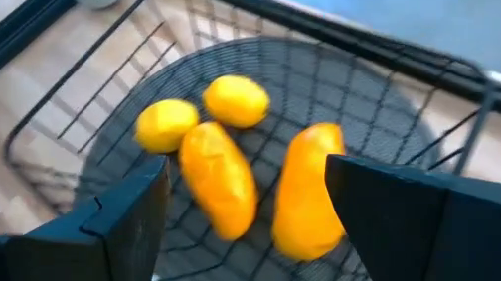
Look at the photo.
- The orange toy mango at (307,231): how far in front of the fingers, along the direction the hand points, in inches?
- 3.8in
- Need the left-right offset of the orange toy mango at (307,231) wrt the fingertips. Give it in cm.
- right 5.5cm
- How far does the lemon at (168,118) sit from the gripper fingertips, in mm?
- 227mm
